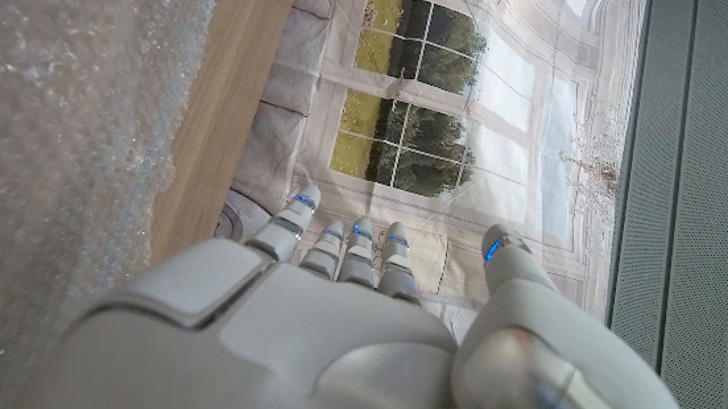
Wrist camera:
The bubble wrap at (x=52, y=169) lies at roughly 6.5 inches from the camera.
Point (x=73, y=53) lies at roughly 6.3 inches from the camera.
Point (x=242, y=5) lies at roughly 14.2 inches from the camera.
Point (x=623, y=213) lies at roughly 51.5 inches from the camera.
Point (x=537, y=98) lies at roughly 25.9 inches from the camera.
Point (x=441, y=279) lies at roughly 22.9 inches from the camera.
